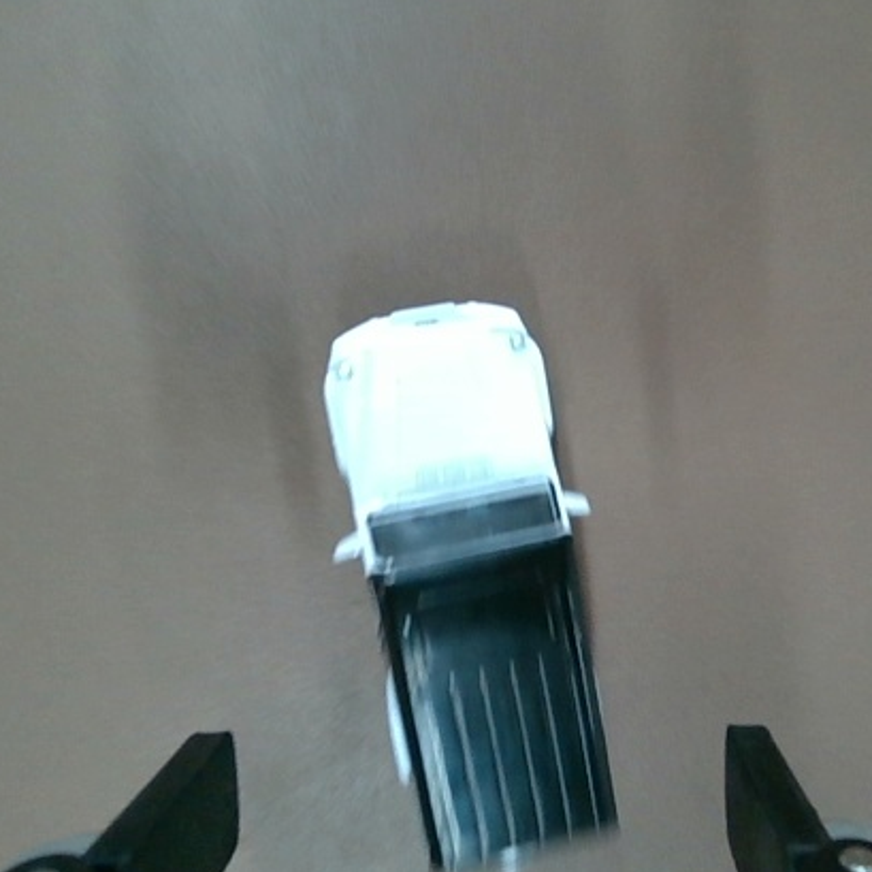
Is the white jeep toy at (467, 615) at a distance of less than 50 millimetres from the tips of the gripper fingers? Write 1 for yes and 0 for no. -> 1
